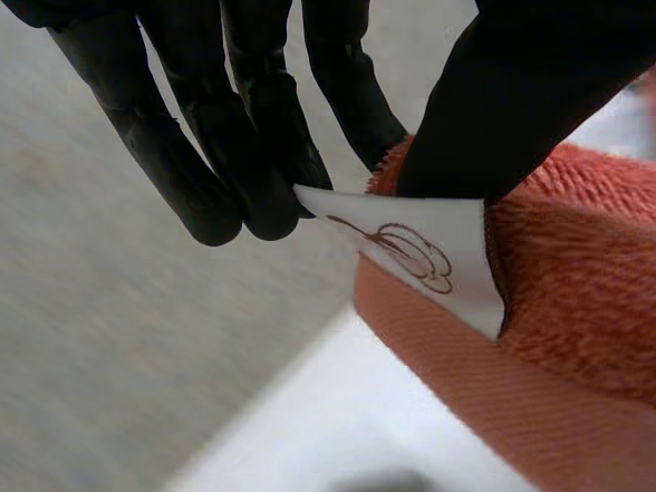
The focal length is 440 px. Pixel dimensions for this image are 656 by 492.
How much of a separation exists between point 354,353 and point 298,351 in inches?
3.23

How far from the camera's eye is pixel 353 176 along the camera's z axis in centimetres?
65.1

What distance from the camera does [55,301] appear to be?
49.9 cm

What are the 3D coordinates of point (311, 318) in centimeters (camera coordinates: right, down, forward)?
(-2.4, 10.5, 63.6)

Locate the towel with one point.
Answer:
(585,298)

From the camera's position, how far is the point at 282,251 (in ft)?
2.00

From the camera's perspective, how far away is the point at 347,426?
0.52 m

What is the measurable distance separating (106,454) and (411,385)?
0.39m

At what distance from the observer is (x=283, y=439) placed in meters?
0.55

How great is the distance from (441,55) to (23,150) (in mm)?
626

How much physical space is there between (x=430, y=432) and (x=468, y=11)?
680 mm

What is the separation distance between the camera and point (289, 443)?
54.2cm

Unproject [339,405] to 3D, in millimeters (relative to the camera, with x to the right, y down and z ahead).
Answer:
(14, 200, 549)

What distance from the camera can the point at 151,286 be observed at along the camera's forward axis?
1.774ft

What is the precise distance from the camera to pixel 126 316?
0.53 meters
